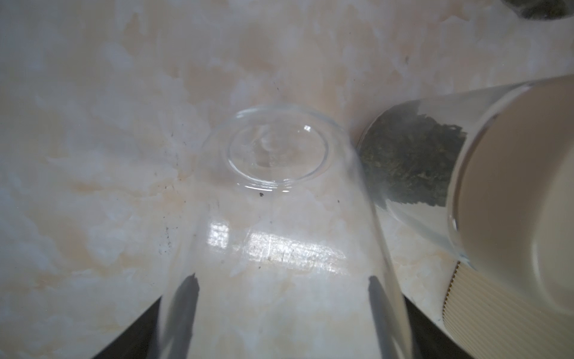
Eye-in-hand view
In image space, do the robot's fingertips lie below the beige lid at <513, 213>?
yes
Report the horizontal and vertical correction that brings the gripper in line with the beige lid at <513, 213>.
72 millimeters to the right, 49 millimeters up
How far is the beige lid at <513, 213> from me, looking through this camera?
63 millimeters
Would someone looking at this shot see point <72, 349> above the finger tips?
no
